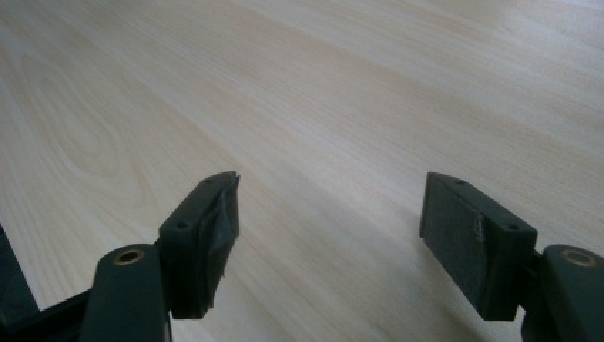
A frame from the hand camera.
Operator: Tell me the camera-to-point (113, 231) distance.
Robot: 6.0 in
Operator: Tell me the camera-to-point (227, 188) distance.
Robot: 3.3 in
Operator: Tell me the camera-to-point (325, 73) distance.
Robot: 6.3 in
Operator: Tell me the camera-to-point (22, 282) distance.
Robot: 6.0 in
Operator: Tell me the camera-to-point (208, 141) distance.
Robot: 6.4 in
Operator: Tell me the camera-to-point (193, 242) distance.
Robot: 2.5 in
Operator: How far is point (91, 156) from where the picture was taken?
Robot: 7.0 in
